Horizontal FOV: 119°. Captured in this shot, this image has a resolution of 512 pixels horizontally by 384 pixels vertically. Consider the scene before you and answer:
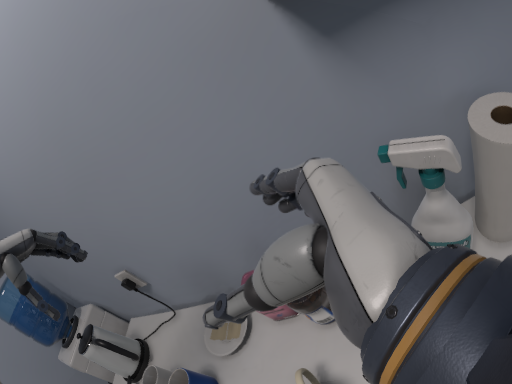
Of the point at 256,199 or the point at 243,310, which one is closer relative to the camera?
the point at 243,310

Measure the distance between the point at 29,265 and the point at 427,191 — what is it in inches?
57.02

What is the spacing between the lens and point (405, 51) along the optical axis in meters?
0.243

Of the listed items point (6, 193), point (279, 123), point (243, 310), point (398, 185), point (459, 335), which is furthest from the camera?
point (6, 193)

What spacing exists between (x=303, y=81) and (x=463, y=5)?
26.9cm

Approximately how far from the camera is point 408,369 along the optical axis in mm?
42

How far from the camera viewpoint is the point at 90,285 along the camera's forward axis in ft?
2.543

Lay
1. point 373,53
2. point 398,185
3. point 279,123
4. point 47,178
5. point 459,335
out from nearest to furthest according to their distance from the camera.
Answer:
point 459,335, point 373,53, point 279,123, point 398,185, point 47,178

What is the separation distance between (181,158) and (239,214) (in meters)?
0.148

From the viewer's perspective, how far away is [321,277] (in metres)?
0.095

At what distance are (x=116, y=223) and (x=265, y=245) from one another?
338 mm

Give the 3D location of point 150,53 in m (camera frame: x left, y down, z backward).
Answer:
(0.138, -0.181, -0.268)

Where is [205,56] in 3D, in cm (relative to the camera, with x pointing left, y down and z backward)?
(6.3, -16.9, -27.3)

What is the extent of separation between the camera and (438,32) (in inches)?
8.46

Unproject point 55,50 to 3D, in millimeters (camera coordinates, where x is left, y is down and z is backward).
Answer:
(311, -220, -249)

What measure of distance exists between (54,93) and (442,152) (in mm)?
555

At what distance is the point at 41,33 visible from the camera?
0.225m

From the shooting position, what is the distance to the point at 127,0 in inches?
8.56

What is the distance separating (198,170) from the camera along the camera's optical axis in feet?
1.279

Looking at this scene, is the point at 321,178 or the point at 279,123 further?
the point at 279,123

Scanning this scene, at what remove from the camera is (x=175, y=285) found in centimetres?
66.3

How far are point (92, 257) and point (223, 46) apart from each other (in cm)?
68.9

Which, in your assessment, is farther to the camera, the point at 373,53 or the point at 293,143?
the point at 293,143
